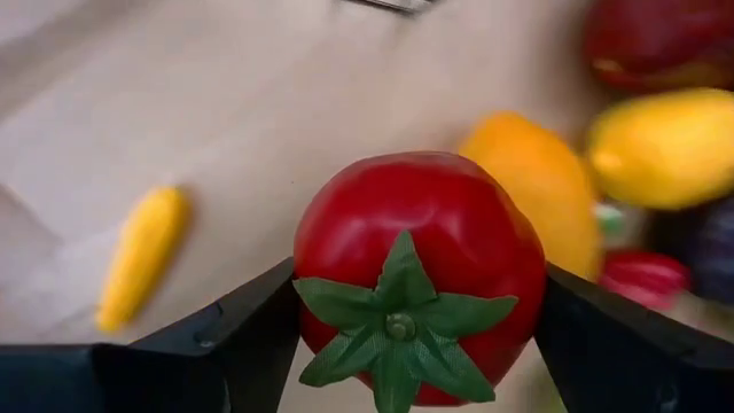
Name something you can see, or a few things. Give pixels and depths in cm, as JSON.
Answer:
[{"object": "tomato", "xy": [419, 258], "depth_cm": 7.5}]

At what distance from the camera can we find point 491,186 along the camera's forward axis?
8.4cm

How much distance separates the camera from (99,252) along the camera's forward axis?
149 mm

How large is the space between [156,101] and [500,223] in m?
0.138

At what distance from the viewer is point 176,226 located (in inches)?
5.78

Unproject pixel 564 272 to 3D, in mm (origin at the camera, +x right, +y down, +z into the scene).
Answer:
(50, 16, 94)

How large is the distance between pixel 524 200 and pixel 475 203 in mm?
57

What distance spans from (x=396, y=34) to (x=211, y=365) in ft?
0.486

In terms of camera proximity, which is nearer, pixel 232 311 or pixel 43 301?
pixel 232 311

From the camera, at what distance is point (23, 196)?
14.0cm

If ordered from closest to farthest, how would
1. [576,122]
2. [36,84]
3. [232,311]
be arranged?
[232,311], [36,84], [576,122]

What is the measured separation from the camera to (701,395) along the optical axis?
0.048 m

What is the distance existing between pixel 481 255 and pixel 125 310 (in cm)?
14.2

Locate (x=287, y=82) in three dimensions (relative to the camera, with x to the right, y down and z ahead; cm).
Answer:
(-3.5, -5.3, 15.4)

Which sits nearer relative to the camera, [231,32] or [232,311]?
[232,311]

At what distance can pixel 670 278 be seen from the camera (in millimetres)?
171

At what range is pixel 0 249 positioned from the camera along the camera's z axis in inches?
5.57

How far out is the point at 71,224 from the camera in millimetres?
145
